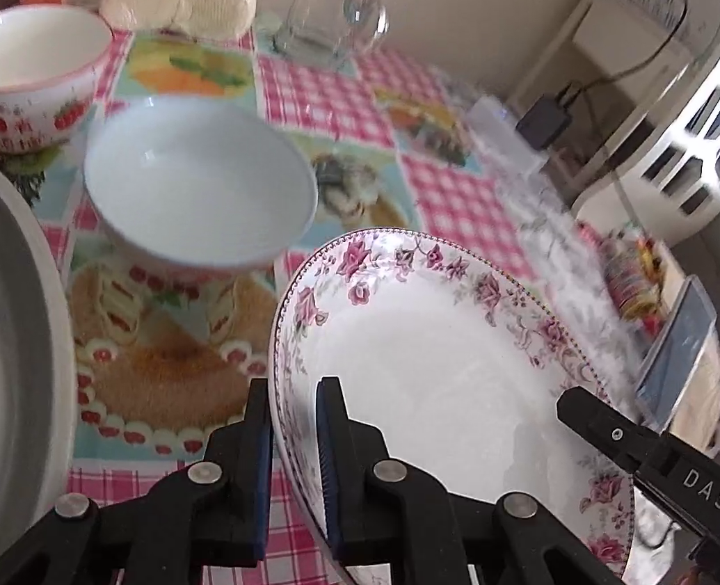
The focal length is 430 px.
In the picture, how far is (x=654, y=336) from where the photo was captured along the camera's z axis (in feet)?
1.525

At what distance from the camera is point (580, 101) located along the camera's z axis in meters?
0.666

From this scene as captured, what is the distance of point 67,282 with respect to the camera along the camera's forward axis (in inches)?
6.75

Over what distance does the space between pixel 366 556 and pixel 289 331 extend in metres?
0.079

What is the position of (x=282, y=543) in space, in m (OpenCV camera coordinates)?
(-0.029, 0.110, 0.161)

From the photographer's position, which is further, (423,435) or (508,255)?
(508,255)

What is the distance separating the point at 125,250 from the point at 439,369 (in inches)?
5.49

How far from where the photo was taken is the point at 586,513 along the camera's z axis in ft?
0.489

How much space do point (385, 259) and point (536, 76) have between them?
61.9 cm

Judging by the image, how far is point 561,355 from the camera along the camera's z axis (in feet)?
0.646

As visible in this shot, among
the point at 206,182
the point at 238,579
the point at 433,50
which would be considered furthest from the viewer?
the point at 433,50

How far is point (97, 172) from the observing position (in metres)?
0.156

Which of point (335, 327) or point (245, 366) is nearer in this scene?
point (335, 327)

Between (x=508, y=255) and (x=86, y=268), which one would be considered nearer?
(x=86, y=268)

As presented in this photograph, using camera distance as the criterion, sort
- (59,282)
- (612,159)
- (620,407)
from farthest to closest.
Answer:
1. (612,159)
2. (620,407)
3. (59,282)

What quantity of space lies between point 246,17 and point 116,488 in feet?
1.250

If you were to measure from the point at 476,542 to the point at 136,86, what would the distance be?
1.096 ft

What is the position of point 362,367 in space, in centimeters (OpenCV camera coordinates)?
(0.1, 2.8, 15.9)

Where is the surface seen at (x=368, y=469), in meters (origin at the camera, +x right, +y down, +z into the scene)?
(0.003, 0.036, 0.083)

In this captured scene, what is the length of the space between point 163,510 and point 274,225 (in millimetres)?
159

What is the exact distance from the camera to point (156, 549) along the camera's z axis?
2.09 inches

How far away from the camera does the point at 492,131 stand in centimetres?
49.4

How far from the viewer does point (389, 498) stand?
74 mm
